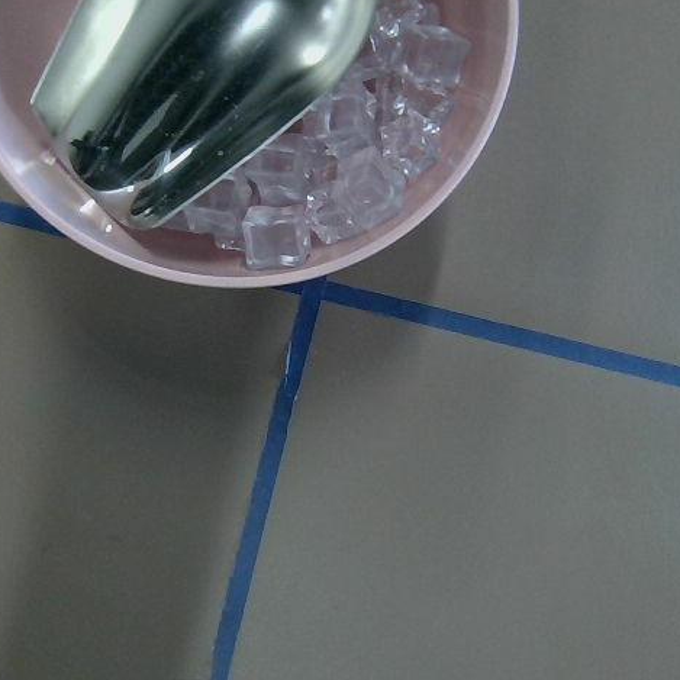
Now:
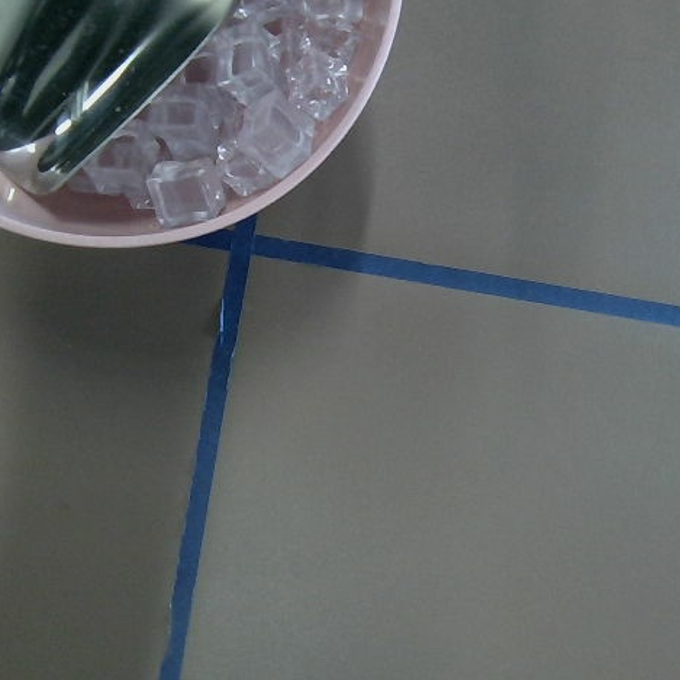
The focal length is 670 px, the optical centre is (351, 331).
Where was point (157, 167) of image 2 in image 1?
[249, 211]
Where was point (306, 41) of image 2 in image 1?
[400, 101]
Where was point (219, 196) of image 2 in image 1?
[306, 243]
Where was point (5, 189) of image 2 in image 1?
[102, 220]
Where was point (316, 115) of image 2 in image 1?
[406, 171]
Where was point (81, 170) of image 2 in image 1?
[181, 212]
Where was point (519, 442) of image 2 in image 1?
[574, 506]
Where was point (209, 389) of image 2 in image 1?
[269, 430]
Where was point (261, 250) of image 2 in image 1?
[332, 296]
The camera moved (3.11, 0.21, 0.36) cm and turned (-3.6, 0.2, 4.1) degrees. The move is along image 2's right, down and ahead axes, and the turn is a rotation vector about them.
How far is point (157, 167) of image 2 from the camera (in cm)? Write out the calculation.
Same point in image 1: (249, 211)
Lens distortion: small
With the camera's turn undone = (249, 211) rotated by (3.6, -0.2, -4.1) degrees = (235, 175)
Disparity in x = 235 - 157 = 78 px
Pixels from centre = 235 - 351 = -116 px
Depth = (focal length * move right - pixels from centre * move ahead) / disparity = (670 * 3.11 - (-116) * 0.36) / 78 = (2083.7 - (-41.76)) / 78 = 2125.46 / 78 = 27.2 cm
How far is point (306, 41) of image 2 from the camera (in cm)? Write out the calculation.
Same point in image 1: (400, 101)
Lens distortion: small
With the camera's turn undone = (400, 101) rotated by (3.6, -0.2, -4.1) degrees = (380, 50)
Disparity in x = 380 - 306 = 74 px
Pixels from centre = 380 - 351 = 29 px
Depth = (focal length * move right - pixels from centre * move ahead) / disparity = (670 * 3.11 - 29 * 0.36) / 74 = (2083.7 - 10.44) / 74 = 2073.26 / 74 = 28.0 cm
